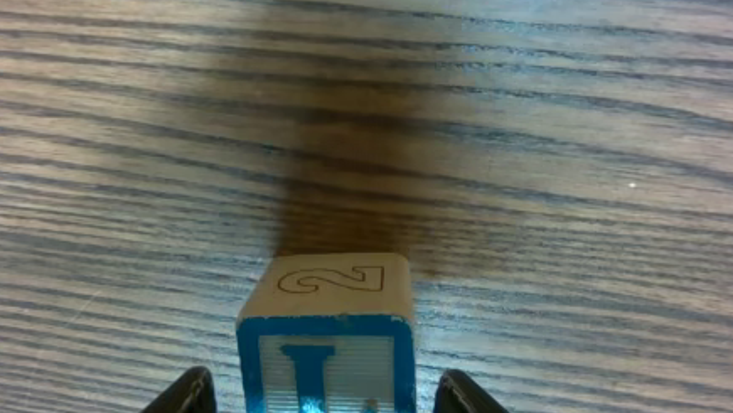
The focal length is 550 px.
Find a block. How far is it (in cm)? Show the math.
Pixel: (324, 321)
Edges: (241, 363), (413, 357)
Span in the image = √((413 − 241)² + (363 − 357)²) = 172 px
Actual span ≈ 2.9 cm
Depth = focal length × actual span / span in the image = 550 × 2.9 / 172 = 9.3 cm
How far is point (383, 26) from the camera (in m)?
0.107
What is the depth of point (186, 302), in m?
0.127
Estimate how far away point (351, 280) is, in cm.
10.4
